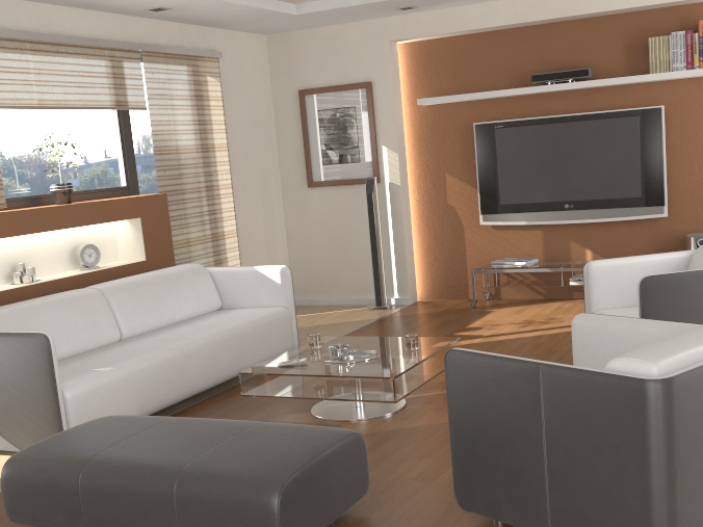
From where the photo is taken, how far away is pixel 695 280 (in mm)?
4558

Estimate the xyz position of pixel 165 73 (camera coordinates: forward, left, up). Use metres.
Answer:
(7.28, 1.43, 1.46)

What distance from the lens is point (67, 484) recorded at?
344 cm

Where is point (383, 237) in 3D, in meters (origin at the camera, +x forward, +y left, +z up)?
(8.33, -0.29, 0.23)

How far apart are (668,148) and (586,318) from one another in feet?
13.6

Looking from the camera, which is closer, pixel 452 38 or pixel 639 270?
pixel 639 270

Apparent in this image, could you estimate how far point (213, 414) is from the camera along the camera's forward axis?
5199mm

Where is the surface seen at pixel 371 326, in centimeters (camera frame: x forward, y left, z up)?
(739, -16, -51)

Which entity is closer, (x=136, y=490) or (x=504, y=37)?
(x=136, y=490)

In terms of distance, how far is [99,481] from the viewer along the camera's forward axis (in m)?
3.37

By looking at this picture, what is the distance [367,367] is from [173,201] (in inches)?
125

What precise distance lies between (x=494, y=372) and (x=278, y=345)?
3241mm

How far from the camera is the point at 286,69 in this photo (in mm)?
8533

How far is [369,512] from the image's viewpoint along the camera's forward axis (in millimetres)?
3539

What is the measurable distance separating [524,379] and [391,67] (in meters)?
5.47

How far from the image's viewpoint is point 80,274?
20.6ft

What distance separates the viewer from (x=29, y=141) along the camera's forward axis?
640cm

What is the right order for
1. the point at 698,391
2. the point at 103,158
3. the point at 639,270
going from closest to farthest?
the point at 698,391
the point at 639,270
the point at 103,158

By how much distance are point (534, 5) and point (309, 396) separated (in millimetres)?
4218

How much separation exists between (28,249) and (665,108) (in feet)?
16.0

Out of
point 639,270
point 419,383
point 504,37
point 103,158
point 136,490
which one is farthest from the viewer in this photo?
point 504,37

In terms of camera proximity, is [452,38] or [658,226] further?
[452,38]

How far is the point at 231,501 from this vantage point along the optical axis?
3.10 metres
